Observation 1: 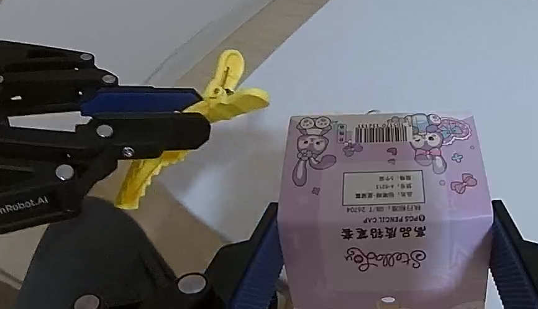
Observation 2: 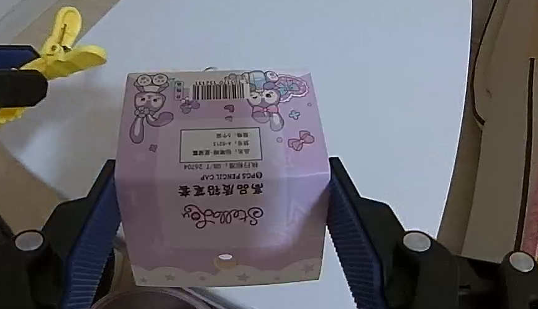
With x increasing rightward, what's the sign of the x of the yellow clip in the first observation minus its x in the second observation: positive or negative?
positive
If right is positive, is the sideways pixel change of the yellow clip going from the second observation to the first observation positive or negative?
positive
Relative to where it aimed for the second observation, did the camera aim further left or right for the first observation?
left
